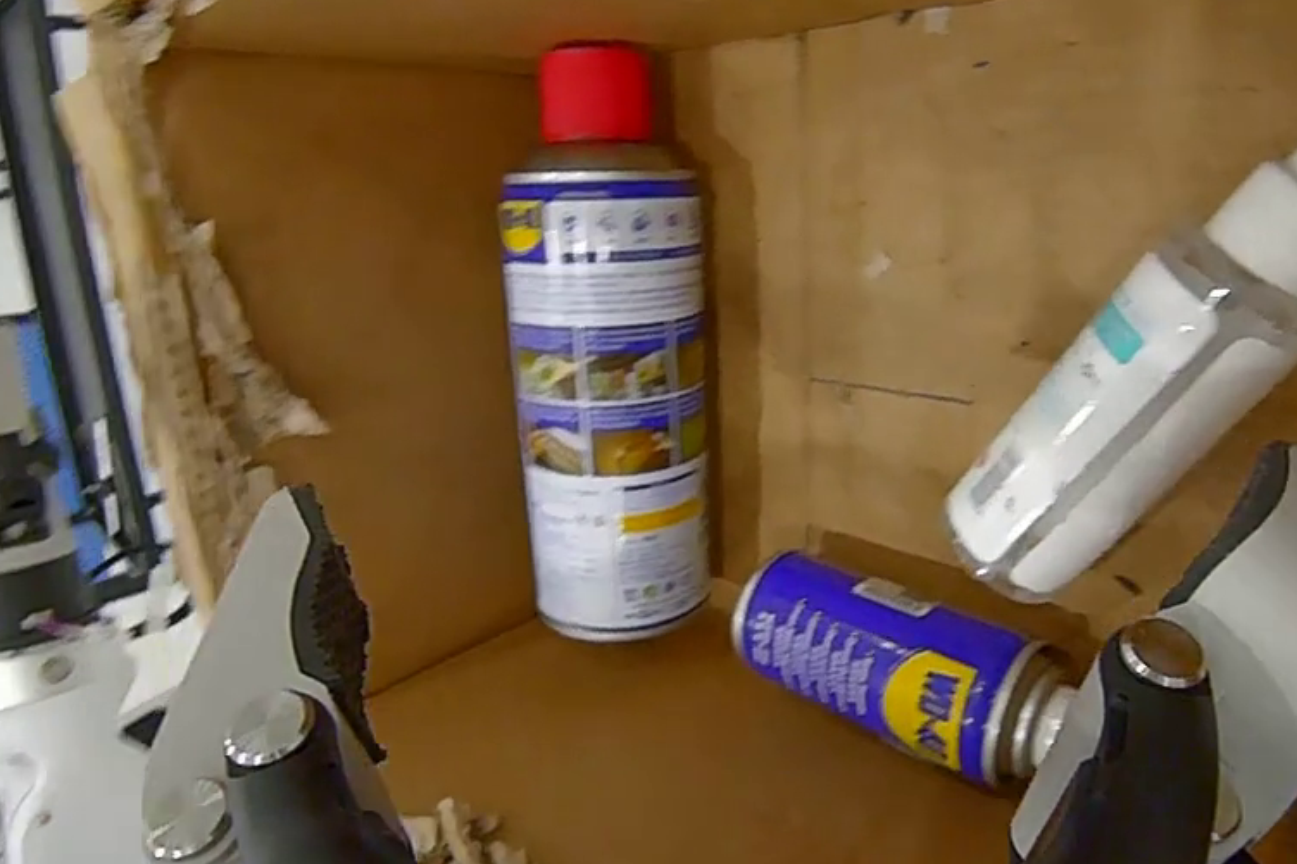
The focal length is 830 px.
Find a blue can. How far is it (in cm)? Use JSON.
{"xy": [949, 688], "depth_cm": 22.6}
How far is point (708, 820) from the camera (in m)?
0.241
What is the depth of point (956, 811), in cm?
23.7
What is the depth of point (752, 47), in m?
0.267
